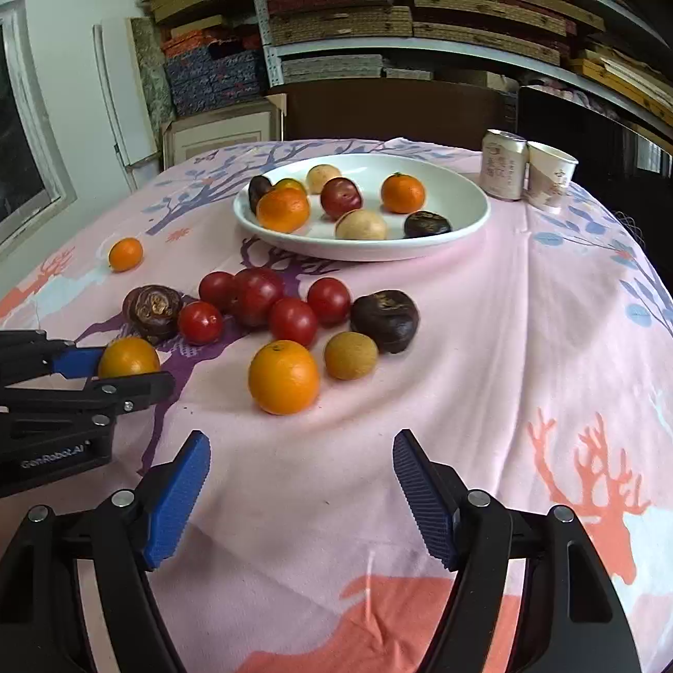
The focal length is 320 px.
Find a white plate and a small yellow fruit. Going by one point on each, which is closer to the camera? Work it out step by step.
White plate: at (454, 197), depth ~ 28.9 cm
Small yellow fruit: at (351, 353), depth ~ 16.6 cm
Comparison: 16.6 < 28.9
Closer to the camera: small yellow fruit
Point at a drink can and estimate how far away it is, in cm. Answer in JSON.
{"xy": [503, 150], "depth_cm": 27.7}
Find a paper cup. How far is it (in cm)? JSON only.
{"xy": [546, 188], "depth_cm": 27.3}
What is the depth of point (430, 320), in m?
0.20
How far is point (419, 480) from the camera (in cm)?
8.8
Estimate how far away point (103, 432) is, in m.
0.10
